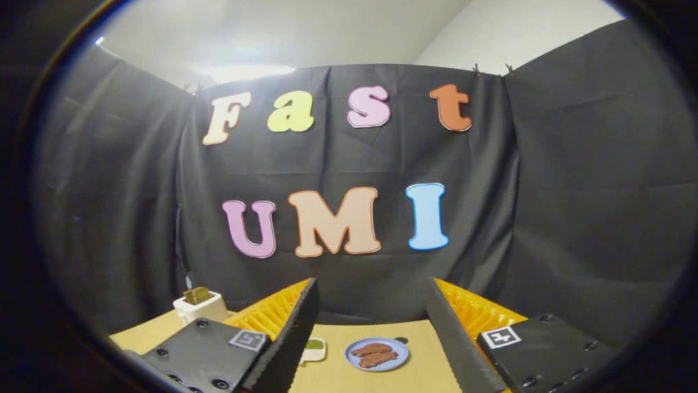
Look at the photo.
Out of pixel 507,219 and pixel 207,174, which is closer in?
Answer: Pixel 507,219.
I'd like the distance from the camera to pixel 290,243. Roughly is fine.
Answer: 942 mm.
At what distance from the camera does pixel 230,328 appear? Roughly is fine.
Answer: 72 mm.
need distance pixel 559,203 to pixel 507,219
Roughly is fine.
Answer: 263 mm.
